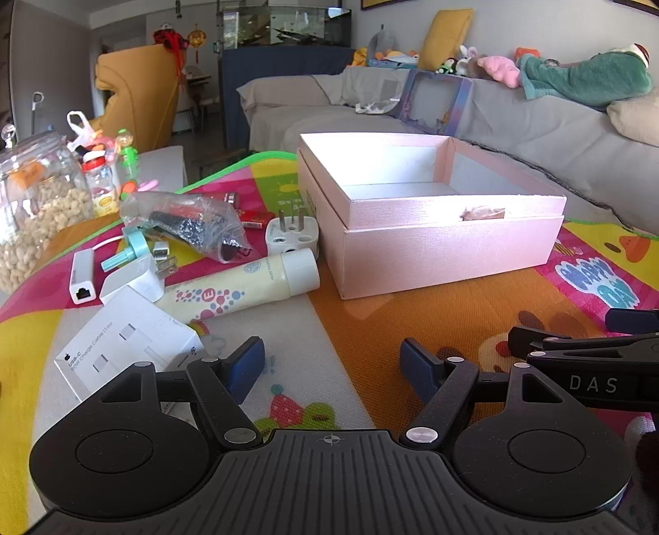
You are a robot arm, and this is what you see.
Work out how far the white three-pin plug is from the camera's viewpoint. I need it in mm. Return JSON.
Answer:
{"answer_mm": 220}
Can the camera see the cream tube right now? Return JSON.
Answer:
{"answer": true}
